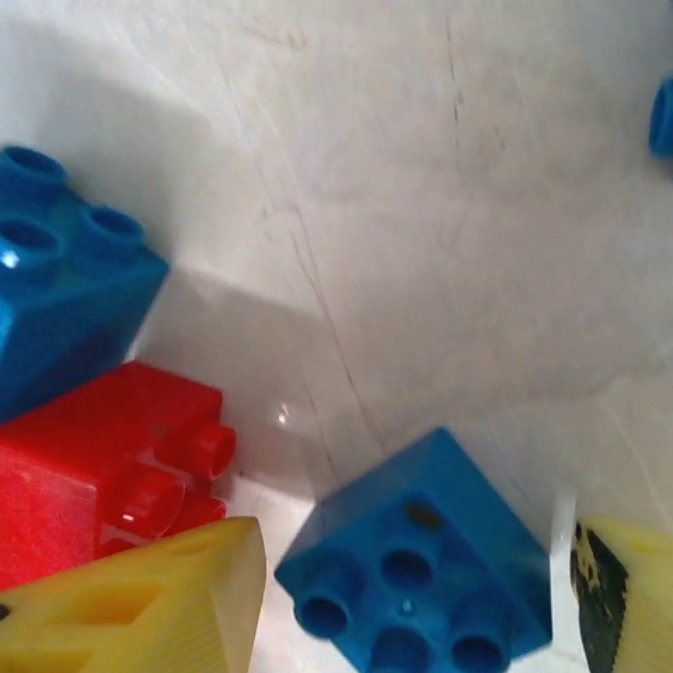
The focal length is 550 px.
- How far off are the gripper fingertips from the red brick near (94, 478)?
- around 50 mm
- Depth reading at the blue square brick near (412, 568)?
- around 81 mm
